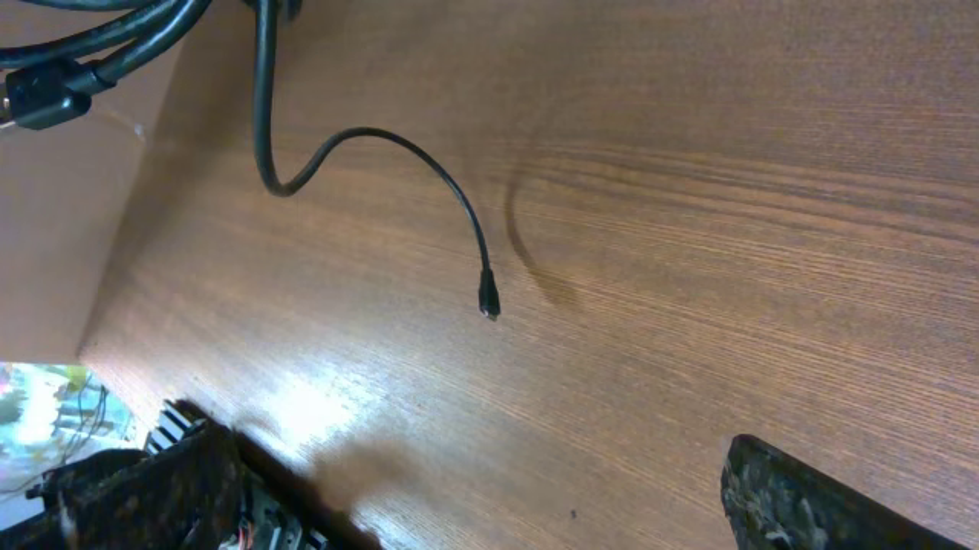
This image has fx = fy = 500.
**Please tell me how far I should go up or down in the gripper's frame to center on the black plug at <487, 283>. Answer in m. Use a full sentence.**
The up/down move of the end effector in its own frame that lines it up with the black plug at <487, 283> is 0.10 meters down.

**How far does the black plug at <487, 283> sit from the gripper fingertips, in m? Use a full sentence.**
The distance from the fingertips to the black plug at <487, 283> is 0.30 meters.

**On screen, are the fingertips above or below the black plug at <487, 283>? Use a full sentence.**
In the 2D image, the fingertips are below the black plug at <487, 283>.

